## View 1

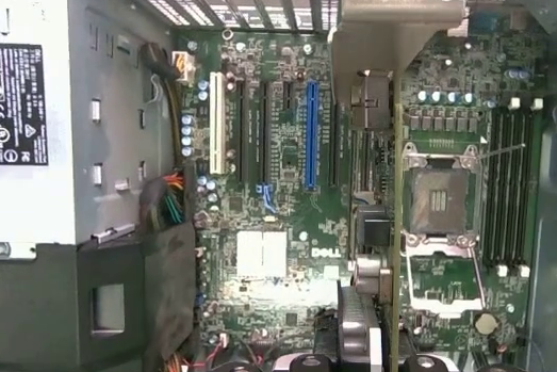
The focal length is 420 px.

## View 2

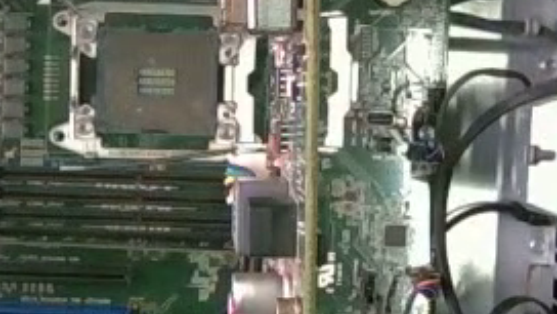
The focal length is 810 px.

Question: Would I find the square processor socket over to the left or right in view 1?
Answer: right

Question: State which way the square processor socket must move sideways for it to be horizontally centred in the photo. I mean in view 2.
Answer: right

